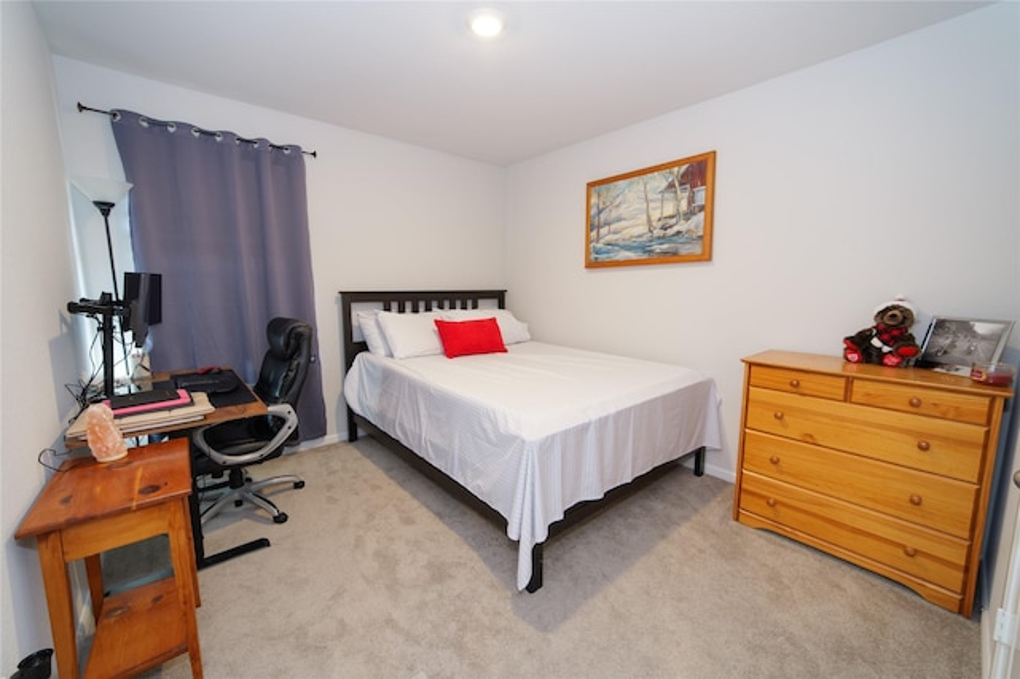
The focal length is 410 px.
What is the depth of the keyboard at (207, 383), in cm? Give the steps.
Endpoints: (175, 385), (240, 379)
True size ≈ 35.1 cm
Size in the image = sqrt((240 - 175)^2 + (385 - 379)^2) = 65 px
Distance from the camera = focal length * true size / size in the image = 410 * 35.1 / 65 = 221.4 cm
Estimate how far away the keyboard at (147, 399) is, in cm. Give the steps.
Endpoints: (108, 404), (177, 392)
True size ≈ 28.2 cm
Size in the image = sqrt((177 - 108)^2 + (404 - 392)^2) = 70 px
Distance from the camera = focal length * true size / size in the image = 410 * 28.2 / 70 = 165.2 cm
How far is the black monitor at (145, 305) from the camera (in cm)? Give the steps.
Endpoints: (142, 272), (142, 347)
True size ≈ 35.9 cm
Size in the image = 347 - 272 = 75 px
Distance from the camera = focal length * true size / size in the image = 410 * 35.9 / 75 = 196.3 cm
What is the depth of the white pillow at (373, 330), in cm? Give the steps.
Endpoints: (369, 310), (377, 355)
True size ≈ 34.5 cm
Size in the image = sqrt((377 - 369)^2 + (355 - 310)^2) = 46 px
Distance from the camera = focal length * true size / size in the image = 410 * 34.5 / 46 = 307.5 cm
